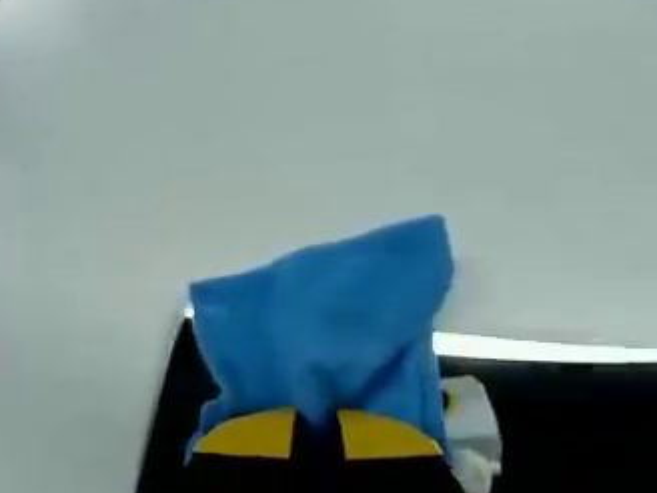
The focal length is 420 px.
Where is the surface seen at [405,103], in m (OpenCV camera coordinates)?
(0.035, -0.063, 0.177)

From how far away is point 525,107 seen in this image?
16.2cm

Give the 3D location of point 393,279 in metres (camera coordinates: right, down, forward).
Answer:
(0.018, 0.009, 0.115)

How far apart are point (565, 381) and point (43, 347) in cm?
23.2

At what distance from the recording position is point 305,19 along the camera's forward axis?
0.215m

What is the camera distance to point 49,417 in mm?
162

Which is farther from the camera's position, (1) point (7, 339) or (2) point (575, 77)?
(1) point (7, 339)

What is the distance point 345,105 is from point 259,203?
0.196ft

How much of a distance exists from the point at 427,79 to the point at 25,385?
0.255m

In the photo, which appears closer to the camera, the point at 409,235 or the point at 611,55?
the point at 409,235

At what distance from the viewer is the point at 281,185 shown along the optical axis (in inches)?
6.96

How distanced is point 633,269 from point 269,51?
204mm

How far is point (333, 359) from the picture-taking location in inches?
4.32

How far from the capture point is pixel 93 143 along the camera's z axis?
0.730ft

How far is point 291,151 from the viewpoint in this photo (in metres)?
0.182

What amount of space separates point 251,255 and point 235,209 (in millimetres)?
24

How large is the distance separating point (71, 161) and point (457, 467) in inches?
10.10

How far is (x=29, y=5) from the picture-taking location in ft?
1.277

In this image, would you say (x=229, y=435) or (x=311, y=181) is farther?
(x=311, y=181)

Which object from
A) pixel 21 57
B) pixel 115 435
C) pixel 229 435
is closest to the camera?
pixel 229 435

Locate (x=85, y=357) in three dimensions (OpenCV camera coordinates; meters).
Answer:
(-0.113, 0.054, 0.169)

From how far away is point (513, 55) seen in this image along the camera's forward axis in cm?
17.3

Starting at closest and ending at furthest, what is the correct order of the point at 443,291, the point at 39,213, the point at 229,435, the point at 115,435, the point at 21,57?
the point at 229,435
the point at 443,291
the point at 115,435
the point at 39,213
the point at 21,57
